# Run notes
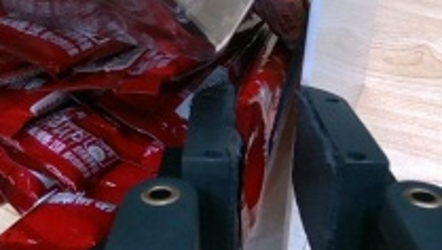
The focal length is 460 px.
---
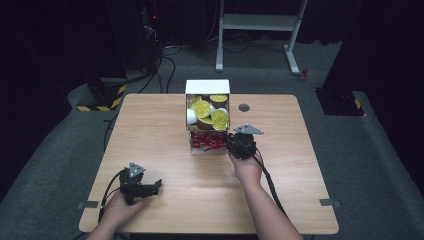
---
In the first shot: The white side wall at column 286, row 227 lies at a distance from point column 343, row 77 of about 6 centimeters.
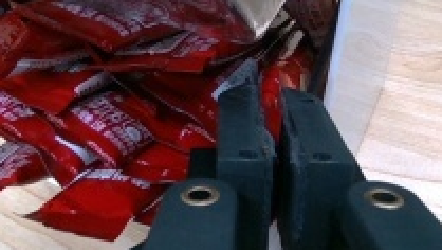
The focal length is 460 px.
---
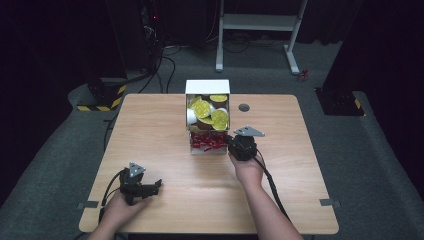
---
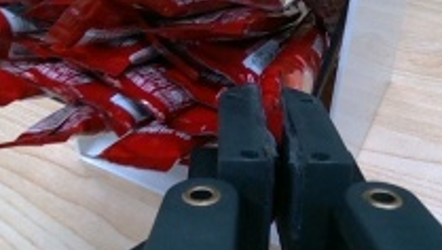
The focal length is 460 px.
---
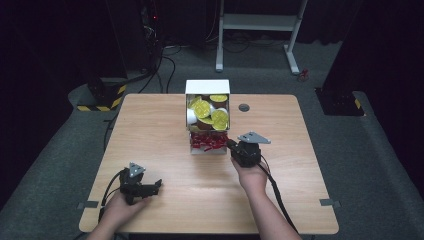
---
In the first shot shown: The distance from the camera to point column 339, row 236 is 8 centimeters.
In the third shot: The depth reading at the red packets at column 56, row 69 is 13 centimeters.
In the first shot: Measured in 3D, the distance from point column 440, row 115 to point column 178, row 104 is 17 centimeters.
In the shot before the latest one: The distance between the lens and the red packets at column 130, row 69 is 15 centimeters.
